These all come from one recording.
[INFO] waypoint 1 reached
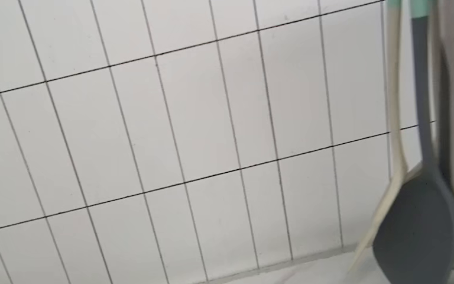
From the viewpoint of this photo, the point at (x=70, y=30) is 465 millimeters away.
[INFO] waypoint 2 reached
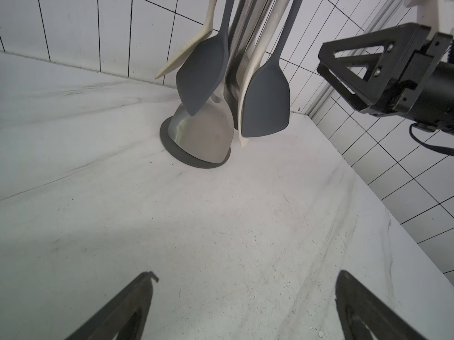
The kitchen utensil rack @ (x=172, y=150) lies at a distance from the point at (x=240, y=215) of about 154 millimeters.
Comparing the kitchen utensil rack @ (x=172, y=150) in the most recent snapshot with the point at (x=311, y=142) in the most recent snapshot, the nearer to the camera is the kitchen utensil rack @ (x=172, y=150) in the most recent snapshot.
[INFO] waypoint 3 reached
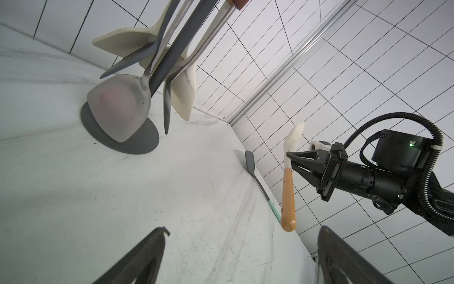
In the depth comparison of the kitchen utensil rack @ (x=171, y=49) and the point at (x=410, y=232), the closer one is the kitchen utensil rack @ (x=171, y=49).
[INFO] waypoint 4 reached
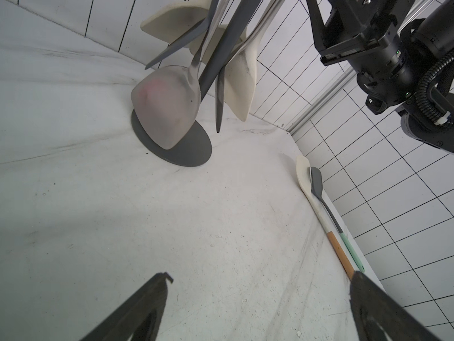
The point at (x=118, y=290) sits 184 millimeters from the camera.
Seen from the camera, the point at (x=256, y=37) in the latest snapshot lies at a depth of 251 millimeters.
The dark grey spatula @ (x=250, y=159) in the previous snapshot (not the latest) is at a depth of 680 millimeters.
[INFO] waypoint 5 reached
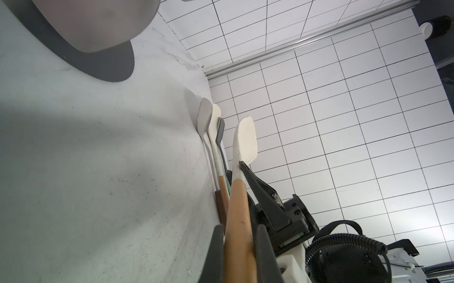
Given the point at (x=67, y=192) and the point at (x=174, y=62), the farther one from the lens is the point at (x=174, y=62).
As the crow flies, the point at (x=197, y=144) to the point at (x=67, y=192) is 300 millimeters.
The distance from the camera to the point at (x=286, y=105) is 722 millimeters.
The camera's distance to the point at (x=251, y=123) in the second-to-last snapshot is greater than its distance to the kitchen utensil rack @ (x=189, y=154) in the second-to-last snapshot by 267 millimeters.
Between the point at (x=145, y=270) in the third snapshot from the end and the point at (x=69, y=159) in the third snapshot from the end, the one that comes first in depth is the point at (x=145, y=270) in the third snapshot from the end.
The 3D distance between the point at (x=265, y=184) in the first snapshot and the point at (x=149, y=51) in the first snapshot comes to 222 millimeters.
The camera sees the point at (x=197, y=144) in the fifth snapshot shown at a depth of 422 millimeters.
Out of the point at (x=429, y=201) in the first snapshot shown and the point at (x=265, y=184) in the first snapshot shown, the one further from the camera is the point at (x=265, y=184) in the first snapshot shown.
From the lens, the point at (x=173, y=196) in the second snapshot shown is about 282 millimeters away.
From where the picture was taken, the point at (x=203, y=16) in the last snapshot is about 478 millimeters away.
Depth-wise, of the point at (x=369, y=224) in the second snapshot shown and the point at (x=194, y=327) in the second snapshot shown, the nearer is the point at (x=194, y=327) in the second snapshot shown.
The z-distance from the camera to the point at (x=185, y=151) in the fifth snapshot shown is 340 millimeters.
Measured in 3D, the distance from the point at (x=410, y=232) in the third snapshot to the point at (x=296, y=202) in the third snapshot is 353 millimeters.
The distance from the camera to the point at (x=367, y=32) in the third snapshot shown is 648 millimeters.
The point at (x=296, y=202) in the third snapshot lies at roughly 701 millimeters from the camera.
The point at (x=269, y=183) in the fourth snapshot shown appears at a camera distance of 456 millimeters.
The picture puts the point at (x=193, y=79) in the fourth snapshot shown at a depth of 270 millimeters.
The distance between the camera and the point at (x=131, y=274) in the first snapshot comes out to 555 millimeters.
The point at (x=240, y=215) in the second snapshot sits 309 millimeters from the camera.
